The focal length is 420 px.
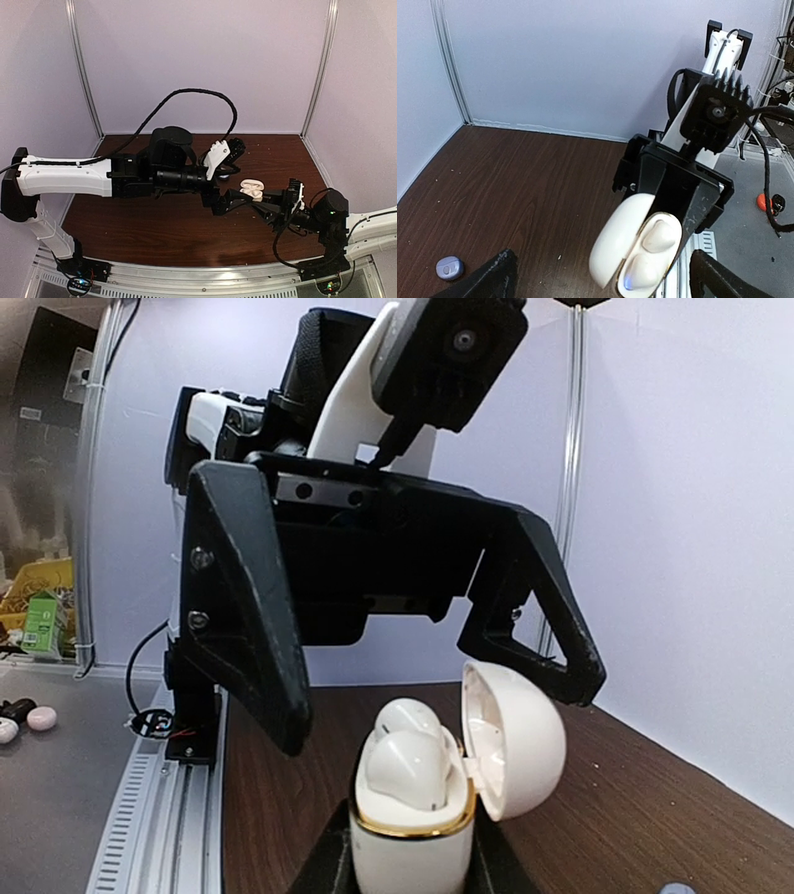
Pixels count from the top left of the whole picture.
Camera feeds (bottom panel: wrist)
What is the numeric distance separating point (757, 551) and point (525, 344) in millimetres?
657

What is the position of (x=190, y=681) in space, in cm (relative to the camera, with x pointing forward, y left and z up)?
(51.2, 28.7, -11.9)

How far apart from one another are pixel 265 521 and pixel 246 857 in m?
0.381

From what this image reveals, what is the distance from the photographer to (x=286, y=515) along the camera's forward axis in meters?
0.143

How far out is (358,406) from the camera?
14.0 centimetres

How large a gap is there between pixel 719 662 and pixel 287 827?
68.8cm

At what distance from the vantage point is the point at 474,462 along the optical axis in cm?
84.3

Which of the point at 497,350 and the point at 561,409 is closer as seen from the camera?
the point at 497,350

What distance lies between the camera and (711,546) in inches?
23.09

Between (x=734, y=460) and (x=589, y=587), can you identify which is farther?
(x=589, y=587)

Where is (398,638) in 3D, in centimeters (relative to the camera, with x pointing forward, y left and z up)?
(84.2, 0.8, -8.9)

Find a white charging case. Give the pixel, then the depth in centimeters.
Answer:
(410, 851), 5.6 centimeters

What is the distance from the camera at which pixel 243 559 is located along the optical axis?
0.089m

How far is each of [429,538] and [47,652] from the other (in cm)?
83.8

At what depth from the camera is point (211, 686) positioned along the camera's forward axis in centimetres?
53.9

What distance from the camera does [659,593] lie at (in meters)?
0.695

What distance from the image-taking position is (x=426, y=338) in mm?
104

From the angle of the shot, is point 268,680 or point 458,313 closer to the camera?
point 268,680
